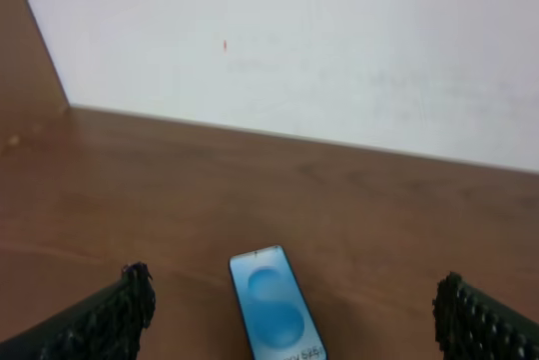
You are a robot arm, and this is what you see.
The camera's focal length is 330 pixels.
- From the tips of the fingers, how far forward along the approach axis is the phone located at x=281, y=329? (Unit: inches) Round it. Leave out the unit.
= 7
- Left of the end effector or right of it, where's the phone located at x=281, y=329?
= left
